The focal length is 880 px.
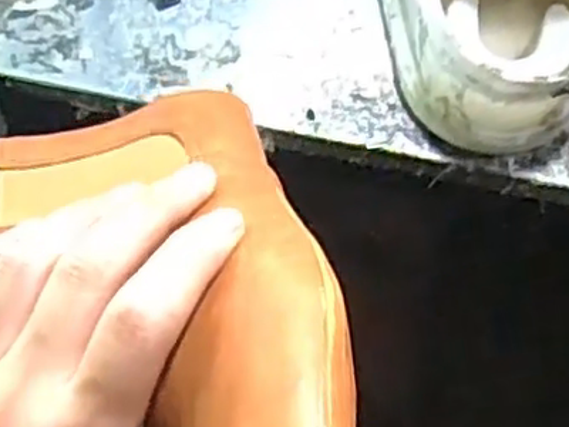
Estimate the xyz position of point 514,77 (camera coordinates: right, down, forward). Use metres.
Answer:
(0.104, -0.061, 0.405)

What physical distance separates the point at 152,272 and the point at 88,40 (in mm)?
253

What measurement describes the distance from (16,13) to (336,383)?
33.1 cm

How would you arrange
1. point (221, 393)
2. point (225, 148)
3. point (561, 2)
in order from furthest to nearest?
point (561, 2)
point (225, 148)
point (221, 393)

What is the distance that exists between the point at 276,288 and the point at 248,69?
0.789ft

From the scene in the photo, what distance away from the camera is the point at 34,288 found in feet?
0.892

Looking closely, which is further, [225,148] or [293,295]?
[225,148]

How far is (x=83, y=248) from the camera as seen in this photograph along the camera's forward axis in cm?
27.0

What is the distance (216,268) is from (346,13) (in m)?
0.265

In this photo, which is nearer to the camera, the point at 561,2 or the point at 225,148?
the point at 225,148

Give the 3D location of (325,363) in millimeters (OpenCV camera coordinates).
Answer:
(11, 40, 232)

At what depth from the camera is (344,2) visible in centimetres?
49.1

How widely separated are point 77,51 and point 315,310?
27.8 centimetres

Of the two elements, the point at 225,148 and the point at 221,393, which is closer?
the point at 221,393

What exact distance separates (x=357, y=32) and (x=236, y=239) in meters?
0.245

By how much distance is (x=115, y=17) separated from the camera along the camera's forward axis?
47.8 centimetres

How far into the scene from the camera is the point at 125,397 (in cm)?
24.9

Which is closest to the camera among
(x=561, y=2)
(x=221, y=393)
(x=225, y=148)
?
(x=221, y=393)

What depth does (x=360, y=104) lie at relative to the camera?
1.532ft

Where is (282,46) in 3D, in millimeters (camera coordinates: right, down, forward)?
(-2, -90, 478)

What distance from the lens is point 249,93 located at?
466mm

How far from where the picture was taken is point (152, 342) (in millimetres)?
246

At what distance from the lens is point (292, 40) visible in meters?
0.480
